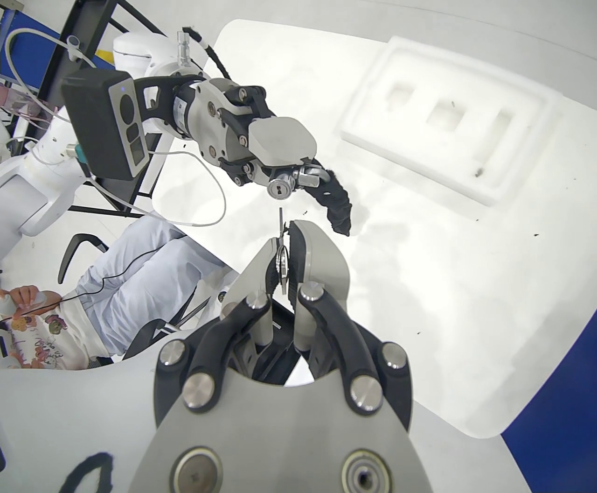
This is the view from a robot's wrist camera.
**Between point (485, 329) and point (112, 255), what's the distance, in cm?**
110.5 cm.

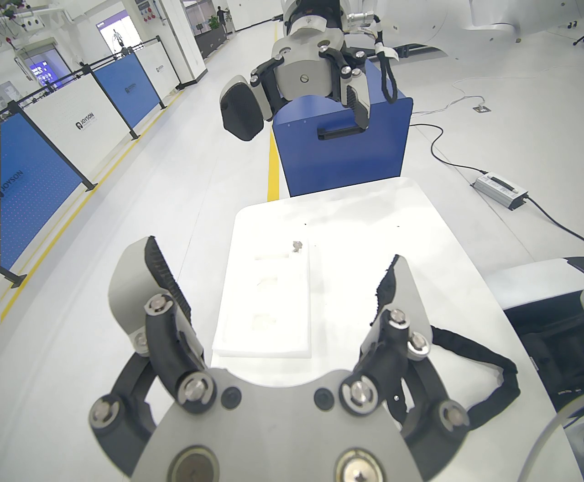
**Between point (72, 437) and point (79, 53), what's the distance, in cm?**
604.9 cm.

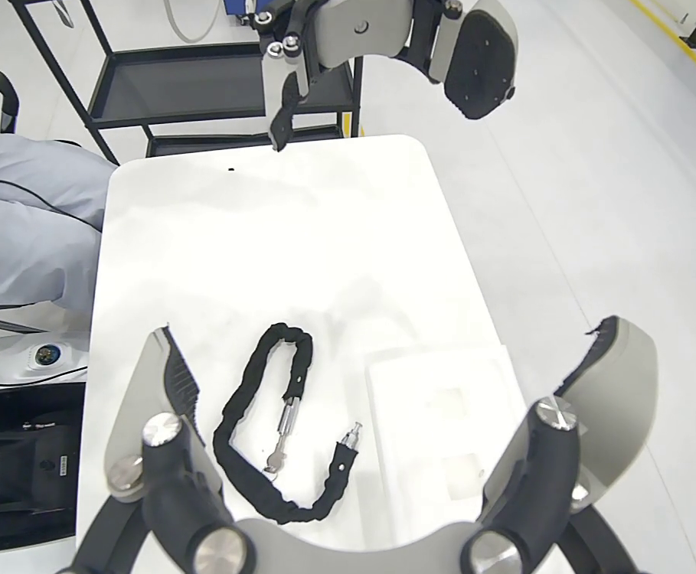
**Between point (423, 476) and point (606, 42), what's the distance, in cm?**
286.1 cm.

